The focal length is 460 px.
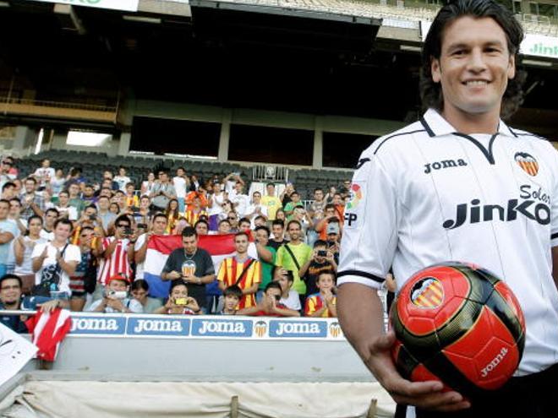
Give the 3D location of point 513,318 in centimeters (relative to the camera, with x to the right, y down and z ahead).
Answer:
(58, 27, 112)

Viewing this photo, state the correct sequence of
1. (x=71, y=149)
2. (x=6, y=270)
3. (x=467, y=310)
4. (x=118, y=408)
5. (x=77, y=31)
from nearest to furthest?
(x=467, y=310) < (x=118, y=408) < (x=6, y=270) < (x=77, y=31) < (x=71, y=149)

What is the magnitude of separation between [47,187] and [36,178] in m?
0.36

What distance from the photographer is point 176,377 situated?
16.2 feet

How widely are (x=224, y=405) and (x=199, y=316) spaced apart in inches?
43.9

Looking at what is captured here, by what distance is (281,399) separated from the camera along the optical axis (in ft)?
16.2

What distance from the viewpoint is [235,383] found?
497 cm

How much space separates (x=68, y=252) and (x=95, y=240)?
575mm

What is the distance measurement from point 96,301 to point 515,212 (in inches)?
251

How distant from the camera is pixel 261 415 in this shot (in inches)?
193

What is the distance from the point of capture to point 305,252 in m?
7.30

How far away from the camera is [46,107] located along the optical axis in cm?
2129

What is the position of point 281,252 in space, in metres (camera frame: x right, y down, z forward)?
(0.05, 0.69, 7.25)

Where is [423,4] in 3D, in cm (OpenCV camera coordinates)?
(740, -1050, 2355)

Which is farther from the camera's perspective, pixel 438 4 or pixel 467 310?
pixel 438 4

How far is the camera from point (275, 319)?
5667mm

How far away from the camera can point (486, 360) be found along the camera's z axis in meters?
1.07

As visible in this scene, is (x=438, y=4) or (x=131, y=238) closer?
(x=131, y=238)

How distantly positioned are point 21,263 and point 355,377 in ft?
15.9

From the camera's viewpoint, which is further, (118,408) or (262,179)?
(262,179)

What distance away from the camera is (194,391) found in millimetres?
4866

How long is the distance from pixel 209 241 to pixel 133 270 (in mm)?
1299

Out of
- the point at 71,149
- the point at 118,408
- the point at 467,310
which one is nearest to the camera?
the point at 467,310
